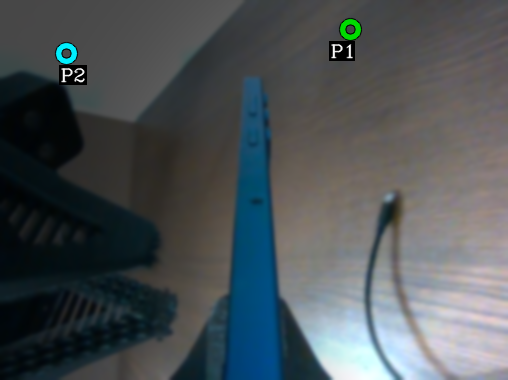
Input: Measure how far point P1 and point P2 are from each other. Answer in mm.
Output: About 588 millimetres
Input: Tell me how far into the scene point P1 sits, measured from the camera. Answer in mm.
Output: About 332 millimetres
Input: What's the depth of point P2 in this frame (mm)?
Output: About 677 millimetres
